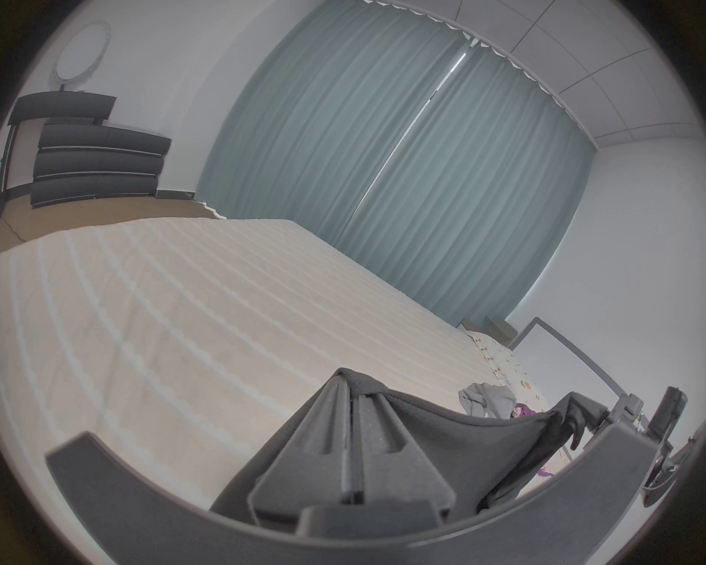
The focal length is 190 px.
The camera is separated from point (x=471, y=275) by 4.7 ft.
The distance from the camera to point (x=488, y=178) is 3.9 ft.
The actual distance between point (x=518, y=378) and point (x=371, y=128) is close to 6.2 ft.
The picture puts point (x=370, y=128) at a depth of 4.0 ft.
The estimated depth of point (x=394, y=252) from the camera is 4.8 ft.
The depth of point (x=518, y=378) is 2.4 ft.
